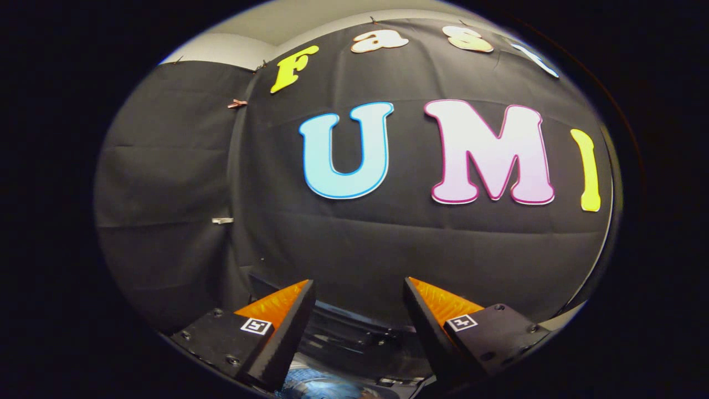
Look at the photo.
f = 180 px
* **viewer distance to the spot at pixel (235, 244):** 79.4 centimetres
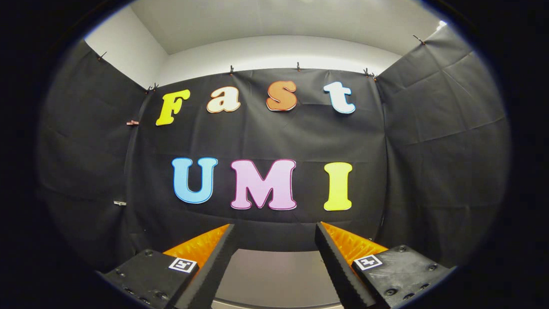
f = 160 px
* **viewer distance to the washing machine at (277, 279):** 29.3 centimetres
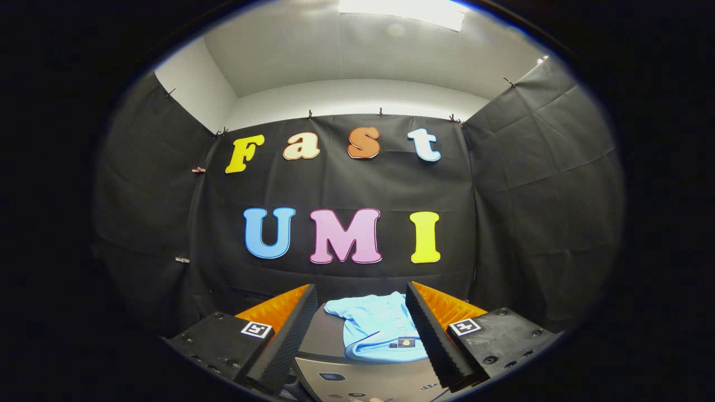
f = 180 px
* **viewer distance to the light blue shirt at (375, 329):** 31.2 centimetres
